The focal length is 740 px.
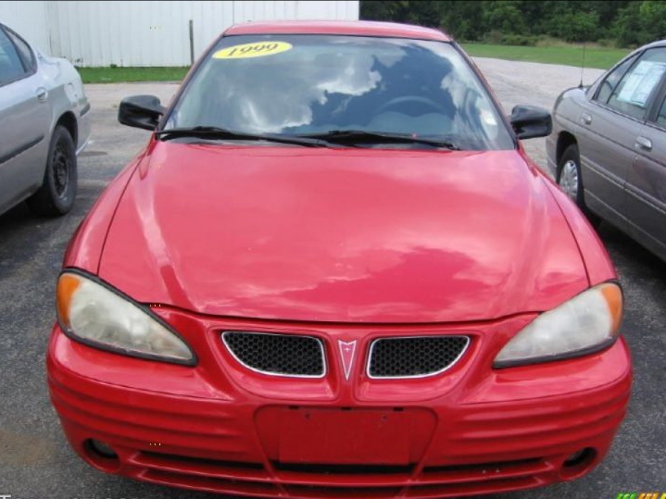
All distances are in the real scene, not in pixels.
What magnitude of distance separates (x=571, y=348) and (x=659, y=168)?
243 cm

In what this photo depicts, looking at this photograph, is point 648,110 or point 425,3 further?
point 425,3

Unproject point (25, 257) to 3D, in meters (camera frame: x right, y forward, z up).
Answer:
(-1.92, 4.60, -0.05)

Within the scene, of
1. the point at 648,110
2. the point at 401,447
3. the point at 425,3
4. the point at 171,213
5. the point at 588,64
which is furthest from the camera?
the point at 425,3

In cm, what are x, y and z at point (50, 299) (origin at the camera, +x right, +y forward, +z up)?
(-151, 395, -27)

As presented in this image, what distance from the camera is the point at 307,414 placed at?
1.83 metres

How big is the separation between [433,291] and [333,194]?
0.61m

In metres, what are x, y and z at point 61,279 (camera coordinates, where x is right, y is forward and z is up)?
(-0.79, 2.15, -0.09)

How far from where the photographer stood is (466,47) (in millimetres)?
50672

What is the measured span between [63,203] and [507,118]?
3.54m

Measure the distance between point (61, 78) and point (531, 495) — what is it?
4616mm

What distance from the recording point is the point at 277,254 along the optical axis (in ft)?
6.93

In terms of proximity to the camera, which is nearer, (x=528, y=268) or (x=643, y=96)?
(x=528, y=268)

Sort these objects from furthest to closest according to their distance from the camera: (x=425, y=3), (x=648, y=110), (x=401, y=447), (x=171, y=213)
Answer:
(x=425, y=3), (x=648, y=110), (x=171, y=213), (x=401, y=447)

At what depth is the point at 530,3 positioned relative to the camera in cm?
6828

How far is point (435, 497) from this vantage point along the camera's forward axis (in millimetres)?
1946

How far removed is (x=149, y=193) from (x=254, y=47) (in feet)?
3.98

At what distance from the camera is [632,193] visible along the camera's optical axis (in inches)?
173

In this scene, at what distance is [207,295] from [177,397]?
278mm

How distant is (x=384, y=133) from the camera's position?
2966mm

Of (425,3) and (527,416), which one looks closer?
(527,416)

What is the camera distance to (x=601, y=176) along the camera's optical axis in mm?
4852

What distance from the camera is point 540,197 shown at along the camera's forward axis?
8.44 feet
